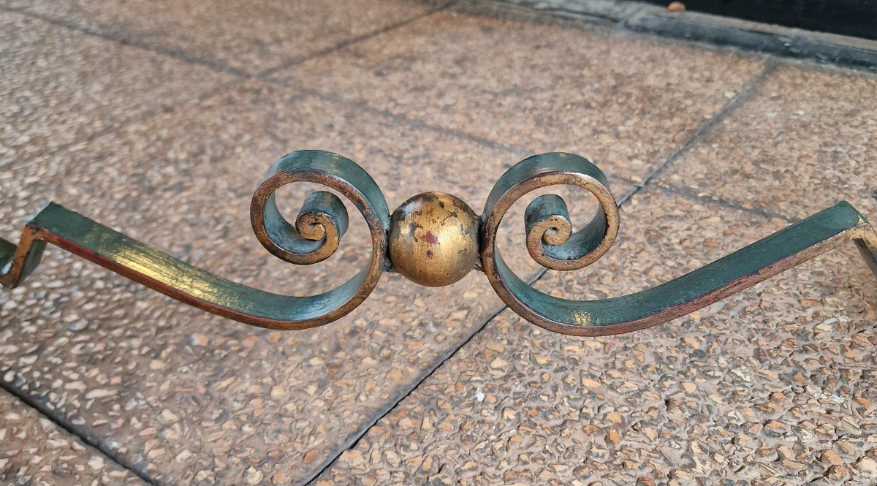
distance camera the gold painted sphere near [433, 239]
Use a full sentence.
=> From the viewpoint of this photo, the gold painted sphere near [433, 239] is 57.3 cm away.
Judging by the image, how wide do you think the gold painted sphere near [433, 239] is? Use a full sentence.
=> To grasp the gold painted sphere near [433, 239], the gripper must open about 5.0 cm.
